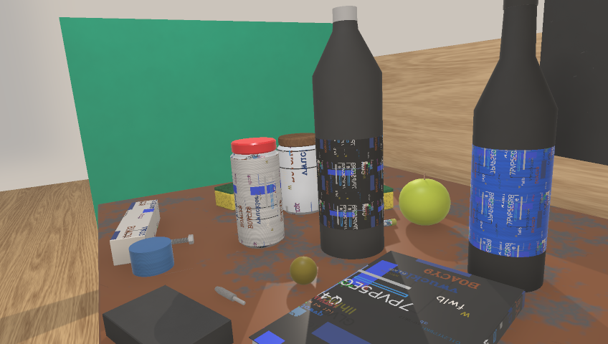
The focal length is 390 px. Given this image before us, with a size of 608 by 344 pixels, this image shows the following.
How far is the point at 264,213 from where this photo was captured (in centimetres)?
53.5

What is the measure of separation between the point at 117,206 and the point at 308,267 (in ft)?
1.76

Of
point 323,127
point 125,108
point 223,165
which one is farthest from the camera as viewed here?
point 223,165

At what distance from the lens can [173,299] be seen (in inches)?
15.05

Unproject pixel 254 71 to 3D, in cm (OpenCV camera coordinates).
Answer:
(-12.5, -25.3, 97.7)

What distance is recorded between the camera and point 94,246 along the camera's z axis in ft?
7.87

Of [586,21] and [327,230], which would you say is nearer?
[586,21]

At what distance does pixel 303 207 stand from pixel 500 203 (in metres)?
0.35

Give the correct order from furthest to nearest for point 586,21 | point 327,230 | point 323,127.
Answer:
point 327,230 → point 323,127 → point 586,21

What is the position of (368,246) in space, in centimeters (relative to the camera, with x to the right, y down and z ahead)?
(8.4, 9.6, 50.0)

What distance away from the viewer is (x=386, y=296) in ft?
1.24

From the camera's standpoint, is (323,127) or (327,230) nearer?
(323,127)

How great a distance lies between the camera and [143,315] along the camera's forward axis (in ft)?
1.17

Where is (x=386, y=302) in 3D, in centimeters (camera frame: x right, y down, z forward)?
(7.9, 12.4, 36.9)

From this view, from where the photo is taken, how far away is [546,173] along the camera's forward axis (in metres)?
0.38

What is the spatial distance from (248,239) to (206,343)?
225 mm

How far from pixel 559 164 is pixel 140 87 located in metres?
0.84

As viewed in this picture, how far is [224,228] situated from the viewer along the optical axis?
2.097 feet

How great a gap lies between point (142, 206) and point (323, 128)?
36.4 centimetres

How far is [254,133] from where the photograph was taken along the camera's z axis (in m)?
1.00

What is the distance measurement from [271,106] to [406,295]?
72.4cm

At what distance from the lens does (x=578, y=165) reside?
0.63 meters

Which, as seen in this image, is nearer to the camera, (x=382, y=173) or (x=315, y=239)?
(x=382, y=173)
